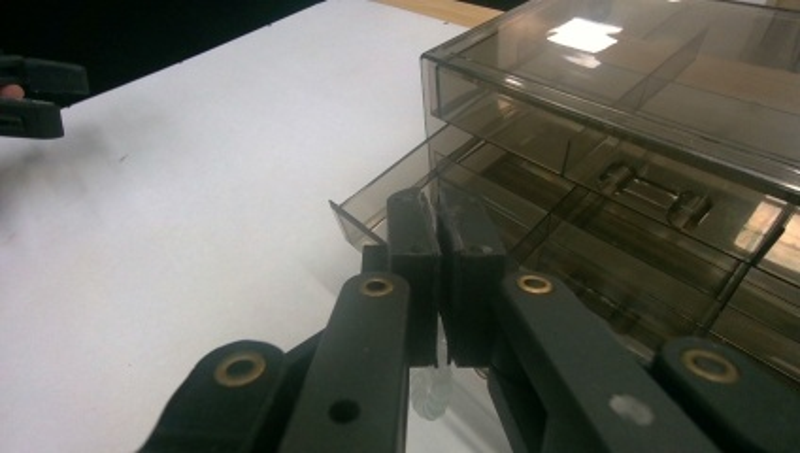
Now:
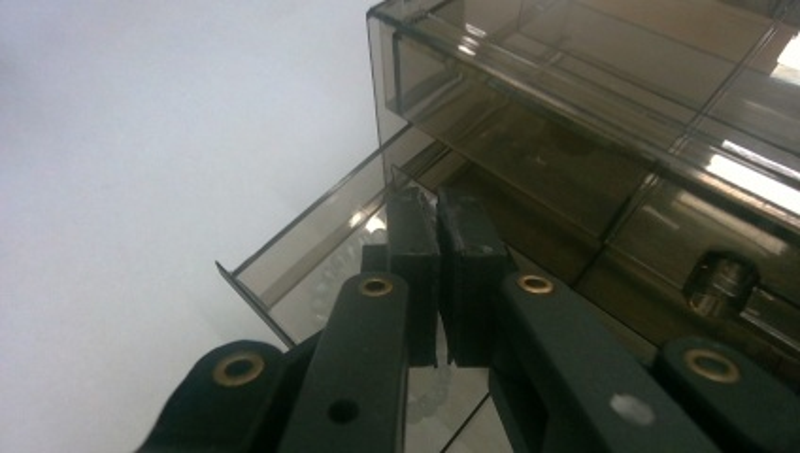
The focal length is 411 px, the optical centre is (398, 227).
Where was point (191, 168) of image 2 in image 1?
[291, 177]
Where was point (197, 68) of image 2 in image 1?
[291, 114]
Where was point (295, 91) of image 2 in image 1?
[363, 126]
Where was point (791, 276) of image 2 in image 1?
[649, 168]
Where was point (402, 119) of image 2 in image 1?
[442, 121]
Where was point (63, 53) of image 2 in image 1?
[196, 108]
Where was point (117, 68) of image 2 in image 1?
[235, 116]
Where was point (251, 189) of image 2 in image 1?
[334, 189]
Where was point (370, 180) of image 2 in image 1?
[423, 163]
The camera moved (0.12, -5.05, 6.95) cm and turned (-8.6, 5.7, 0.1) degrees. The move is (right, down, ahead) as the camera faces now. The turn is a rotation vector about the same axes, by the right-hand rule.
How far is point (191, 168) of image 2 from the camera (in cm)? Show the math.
Match in image 1: (291, 177)
Lens distortion: small
Without the rotation = (291, 177) rotated by (8.6, -5.7, -0.1) degrees = (242, 110)
Shift in y = 110 - 168 = -58 px
Pixels from centre = 110 - 227 = -117 px
Depth = (focal length * move down - pixels from centre * move ahead) / shift = (411 * (-5.05) - (-117) * 6.95) / (-58) = (-2075.55 - (-813.15)) / (-58) = -1262.4 / (-58) = 21.8 cm
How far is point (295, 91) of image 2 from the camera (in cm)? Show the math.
Match in image 1: (363, 126)
Lens distortion: small
Without the rotation = (363, 126) rotated by (8.6, -5.7, -0.1) degrees = (318, 56)
Shift in y = 56 - 91 = -35 px
Pixels from centre = 56 - 227 = -171 px
Depth = (focal length * move down - pixels from centre * move ahead) / shift = (411 * (-5.05) - (-171) * 6.95) / (-35) = (-2075.55 - (-1188.45)) / (-35) = -887.1 / (-35) = 25.3 cm
